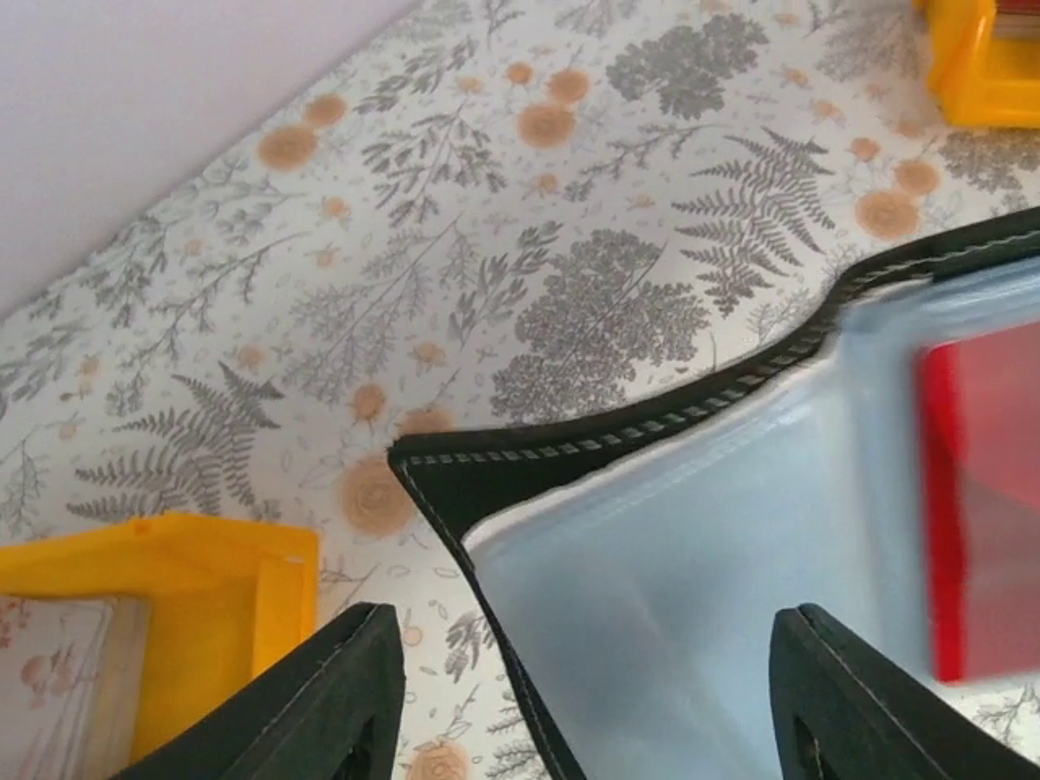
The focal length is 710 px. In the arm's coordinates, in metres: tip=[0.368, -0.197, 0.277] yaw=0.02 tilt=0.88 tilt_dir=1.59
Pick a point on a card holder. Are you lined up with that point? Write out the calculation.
Card holder: at (714, 504)
Spot straight below the gripper: (590, 649)
Offset right in the image ≈ 0.018 m
Offset up in the image ≈ 0.019 m
Image right, in the arm's axes = (cos(yaw), sin(yaw)) = (cos(0.02), sin(0.02)) = (1.000, 0.020)
Image up, in the arm's axes = (-sin(yaw), cos(yaw)) = (-0.020, 1.000)
Move = offset right × image right + offset up × image up = 0.018 × (1.000, 0.020) + 0.019 × (-0.020, 1.000) = (0.018, 0.019) m
Goal = tip + move = (0.368, -0.197) + (0.018, 0.019) = (0.386, -0.178) m
Length of the move = √(0.018² + 0.019²) = 0.026 m
Lined up (within 0.02 m)? 0.026 ≥ 0.02, so no
